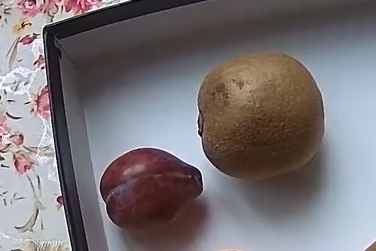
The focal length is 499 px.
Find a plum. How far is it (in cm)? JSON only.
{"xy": [149, 186], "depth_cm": 19.6}
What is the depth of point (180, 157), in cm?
22.9
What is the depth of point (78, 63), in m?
0.236
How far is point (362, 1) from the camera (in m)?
0.243
